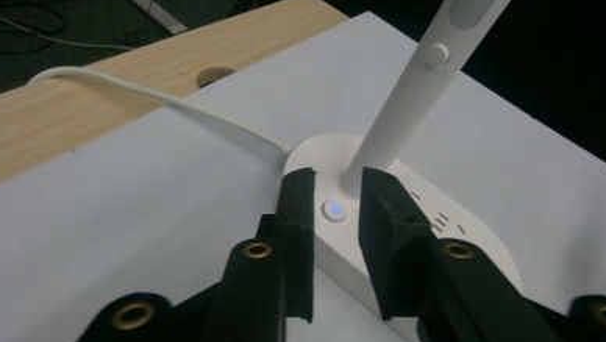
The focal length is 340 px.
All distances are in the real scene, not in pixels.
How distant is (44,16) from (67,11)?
92 mm

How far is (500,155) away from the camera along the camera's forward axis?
1.133 ft

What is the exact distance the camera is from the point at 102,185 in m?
0.22

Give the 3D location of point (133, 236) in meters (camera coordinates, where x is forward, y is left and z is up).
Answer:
(0.206, 0.104, -0.040)

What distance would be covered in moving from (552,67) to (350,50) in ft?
1.00

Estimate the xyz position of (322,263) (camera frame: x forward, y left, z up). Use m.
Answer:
(0.216, -0.013, -0.059)

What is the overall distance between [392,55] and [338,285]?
303 millimetres

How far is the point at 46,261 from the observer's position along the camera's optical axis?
0.613ft

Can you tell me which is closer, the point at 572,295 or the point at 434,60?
the point at 434,60

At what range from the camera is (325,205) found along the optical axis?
0.707 feet

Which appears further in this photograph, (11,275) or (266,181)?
(266,181)

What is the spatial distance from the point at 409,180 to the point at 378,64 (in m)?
0.19

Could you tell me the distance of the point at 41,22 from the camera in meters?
1.39

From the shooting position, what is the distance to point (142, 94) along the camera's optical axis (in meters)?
0.28

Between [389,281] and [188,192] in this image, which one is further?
[188,192]

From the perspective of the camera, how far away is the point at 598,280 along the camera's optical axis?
0.907ft

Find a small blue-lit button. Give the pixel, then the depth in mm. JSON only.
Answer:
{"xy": [335, 211], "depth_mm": 214}

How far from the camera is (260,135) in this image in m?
0.26
